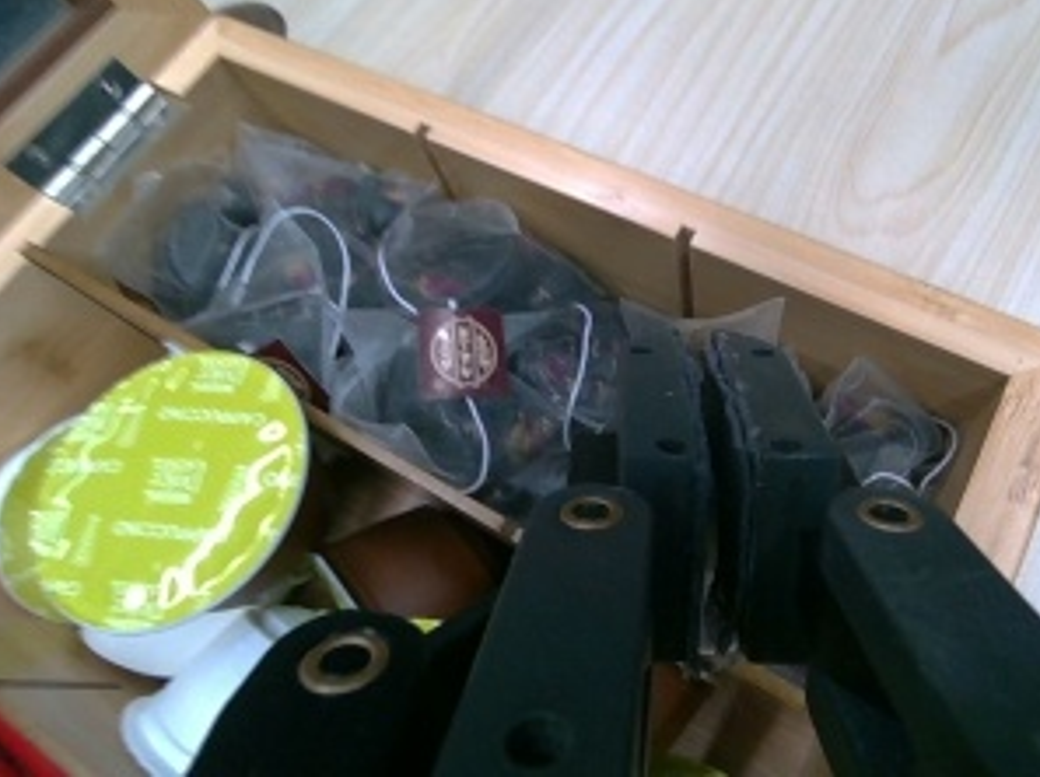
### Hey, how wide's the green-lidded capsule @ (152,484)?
Approx. 5.8 centimeters

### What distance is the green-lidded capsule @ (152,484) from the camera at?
Approx. 13.8 centimeters

